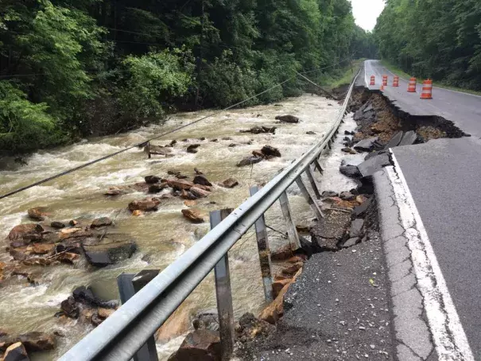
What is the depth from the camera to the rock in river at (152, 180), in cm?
853.5
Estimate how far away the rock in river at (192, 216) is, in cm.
652.3
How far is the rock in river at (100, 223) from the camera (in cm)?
632.4
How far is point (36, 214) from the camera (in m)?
6.766
